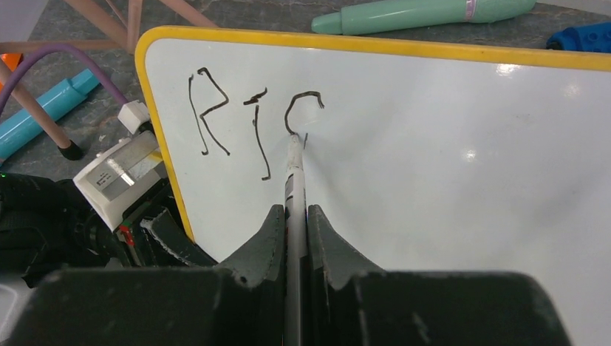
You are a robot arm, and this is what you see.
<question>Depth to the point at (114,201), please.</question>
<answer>22.9 cm.</answer>
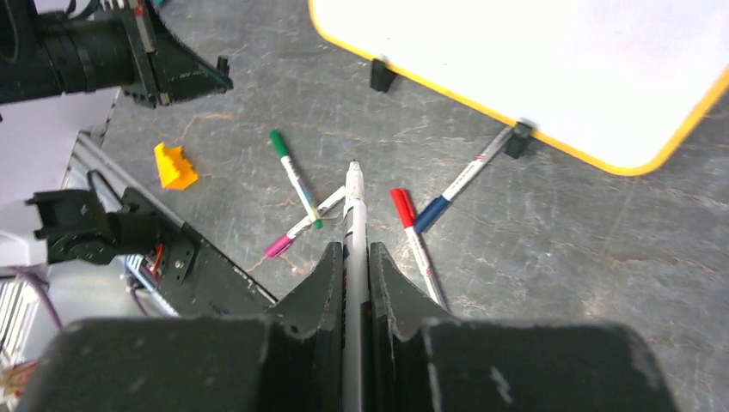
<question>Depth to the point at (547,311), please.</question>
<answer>30.6 cm.</answer>
